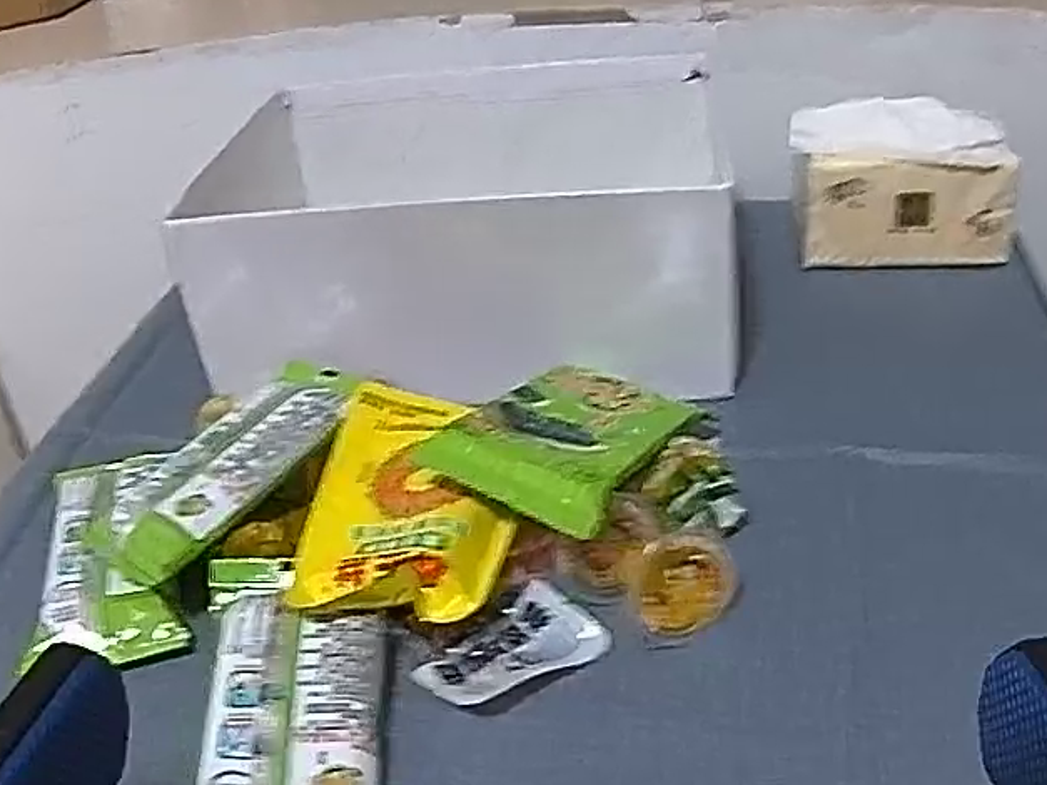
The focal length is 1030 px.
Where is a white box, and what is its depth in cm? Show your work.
Location: (465, 231)
Edge pixels: (164, 231), (733, 227)
Apparent span = √((733 − 164)² + (231 − 227)²) = 569 px
Actual span ≈ 28.2 cm
Depth = focal length × actual span ÷ apparent span = 1030 × 28.2 ÷ 569 = 51.0 cm
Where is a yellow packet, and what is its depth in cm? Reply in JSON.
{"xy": [391, 531], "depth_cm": 39.8}
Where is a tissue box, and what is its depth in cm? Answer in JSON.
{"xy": [864, 207], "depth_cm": 59.4}
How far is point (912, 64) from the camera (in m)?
0.69
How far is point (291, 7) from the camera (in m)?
0.83
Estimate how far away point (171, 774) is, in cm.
35.5
